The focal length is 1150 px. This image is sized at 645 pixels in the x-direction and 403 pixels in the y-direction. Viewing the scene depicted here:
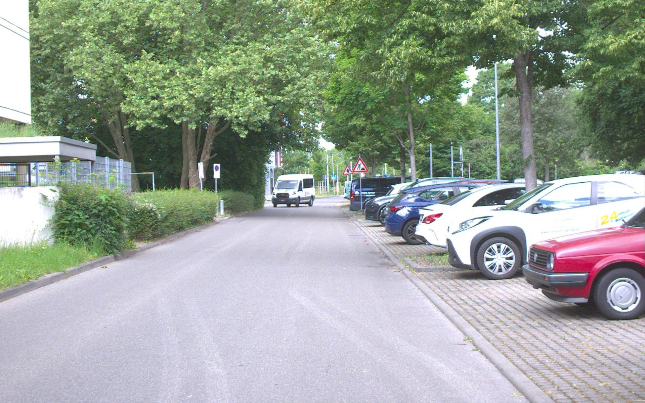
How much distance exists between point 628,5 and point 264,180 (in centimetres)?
4991

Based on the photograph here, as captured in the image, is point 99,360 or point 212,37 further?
point 212,37

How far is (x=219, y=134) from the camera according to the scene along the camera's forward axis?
197ft

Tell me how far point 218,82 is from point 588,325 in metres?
43.0

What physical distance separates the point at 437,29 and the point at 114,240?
8137 mm

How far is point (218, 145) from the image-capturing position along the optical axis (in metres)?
60.3

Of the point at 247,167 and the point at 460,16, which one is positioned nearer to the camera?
the point at 460,16

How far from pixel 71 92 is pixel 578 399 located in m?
51.3

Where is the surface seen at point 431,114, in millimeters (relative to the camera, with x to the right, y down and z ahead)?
(4502, -3333, 46598)

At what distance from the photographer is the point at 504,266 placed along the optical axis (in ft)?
56.9

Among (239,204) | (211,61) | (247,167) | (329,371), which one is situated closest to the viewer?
(329,371)

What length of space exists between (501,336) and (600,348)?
130cm

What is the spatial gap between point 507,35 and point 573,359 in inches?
400

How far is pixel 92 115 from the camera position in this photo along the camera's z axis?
68.7 metres

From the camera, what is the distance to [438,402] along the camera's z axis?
8251mm

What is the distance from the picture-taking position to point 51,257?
19.6 m

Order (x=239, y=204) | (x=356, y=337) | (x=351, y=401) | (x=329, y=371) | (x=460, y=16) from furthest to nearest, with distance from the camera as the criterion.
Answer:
(x=239, y=204), (x=460, y=16), (x=356, y=337), (x=329, y=371), (x=351, y=401)

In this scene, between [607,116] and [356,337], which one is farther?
[607,116]

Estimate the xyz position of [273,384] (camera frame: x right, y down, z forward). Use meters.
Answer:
(-0.37, 1.45, 8.99)

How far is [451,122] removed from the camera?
52267 millimetres

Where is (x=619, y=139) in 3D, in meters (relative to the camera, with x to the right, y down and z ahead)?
(11.53, -2.23, 44.32)

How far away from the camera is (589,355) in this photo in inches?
392

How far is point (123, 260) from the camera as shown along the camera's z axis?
76.6ft
